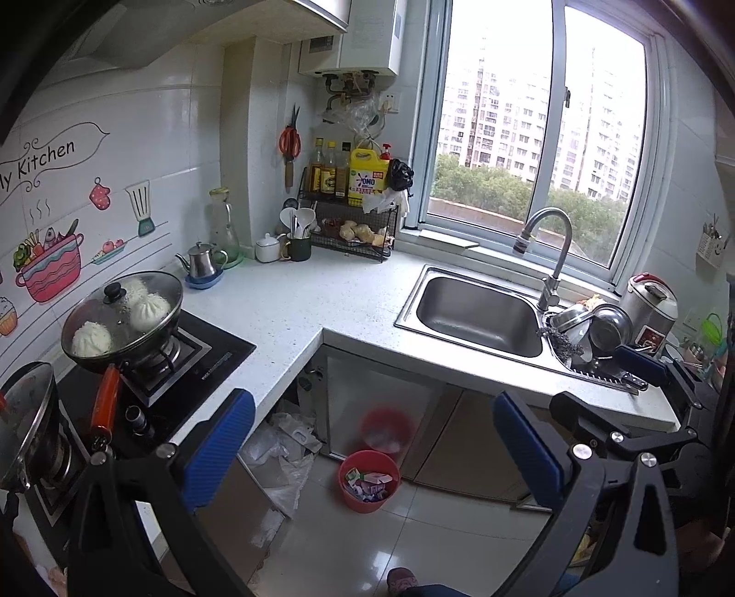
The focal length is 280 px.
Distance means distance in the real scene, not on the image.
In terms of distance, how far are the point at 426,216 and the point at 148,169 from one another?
1022 millimetres

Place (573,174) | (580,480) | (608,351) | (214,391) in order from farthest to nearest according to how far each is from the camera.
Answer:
1. (573,174)
2. (608,351)
3. (214,391)
4. (580,480)

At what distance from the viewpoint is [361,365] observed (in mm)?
702

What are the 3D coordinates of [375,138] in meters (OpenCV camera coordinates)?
(0.013, -0.601, 0.884)

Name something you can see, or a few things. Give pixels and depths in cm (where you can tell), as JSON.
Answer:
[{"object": "red bin", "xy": [368, 480], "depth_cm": 92.6}, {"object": "countertop", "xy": [298, 302], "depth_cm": 76.9}, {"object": "lidded pan", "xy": [122, 314]}]

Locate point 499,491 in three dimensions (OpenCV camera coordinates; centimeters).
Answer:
(48.8, 70.2, 85.1)

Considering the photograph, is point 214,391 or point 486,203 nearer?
point 214,391

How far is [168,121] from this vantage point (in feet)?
1.764

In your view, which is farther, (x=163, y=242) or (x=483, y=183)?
(x=483, y=183)

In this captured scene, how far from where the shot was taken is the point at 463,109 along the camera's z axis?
83.7 cm

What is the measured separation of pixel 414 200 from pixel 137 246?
3.274 feet

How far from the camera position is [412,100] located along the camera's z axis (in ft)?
2.515

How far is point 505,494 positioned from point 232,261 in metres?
1.347

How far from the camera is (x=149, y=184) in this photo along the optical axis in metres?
0.583

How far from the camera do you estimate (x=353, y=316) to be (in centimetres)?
73.9

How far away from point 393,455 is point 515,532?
722 mm

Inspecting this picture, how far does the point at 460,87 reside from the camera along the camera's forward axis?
789mm

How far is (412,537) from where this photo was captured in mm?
846
